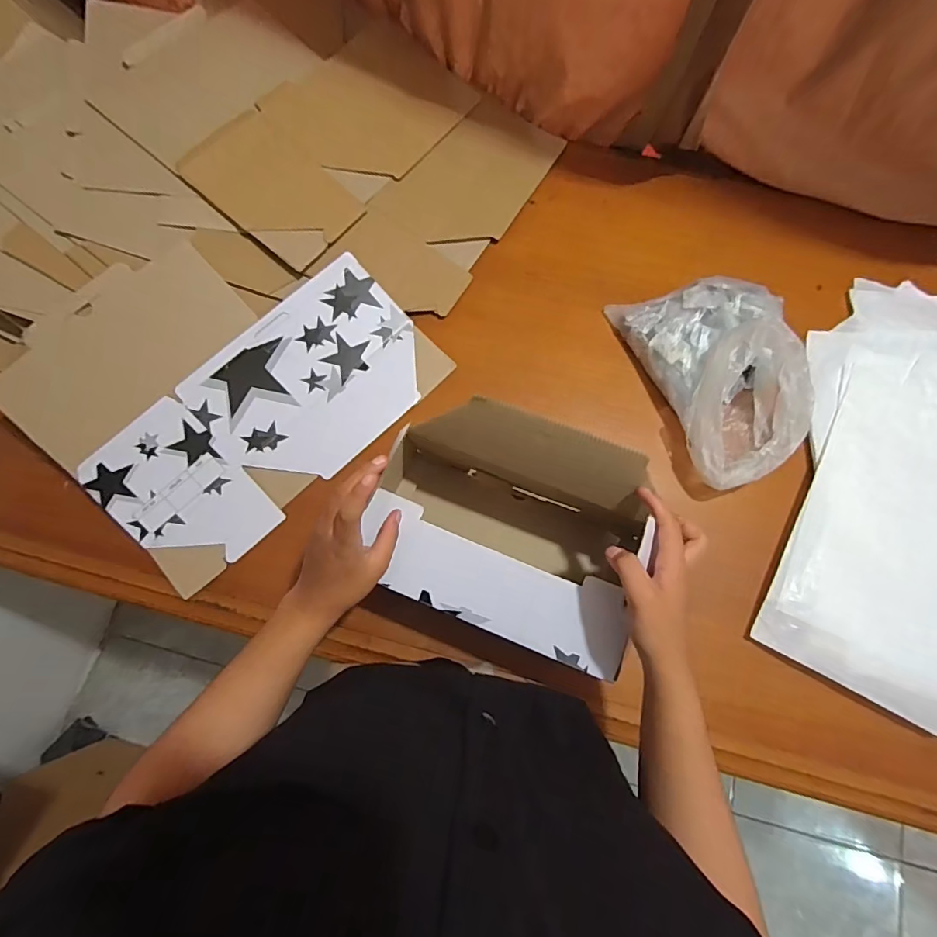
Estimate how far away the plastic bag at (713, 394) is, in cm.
57.5
